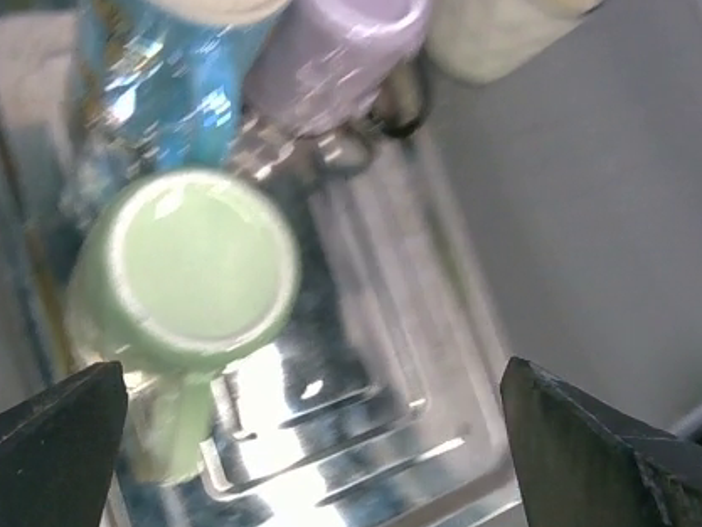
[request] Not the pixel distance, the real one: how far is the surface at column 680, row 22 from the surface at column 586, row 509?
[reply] 24.6 inches
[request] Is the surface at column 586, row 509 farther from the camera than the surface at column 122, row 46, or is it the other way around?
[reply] the surface at column 122, row 46
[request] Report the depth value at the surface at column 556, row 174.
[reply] 19.1 inches
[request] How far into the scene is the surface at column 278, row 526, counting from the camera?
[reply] 12.6 inches
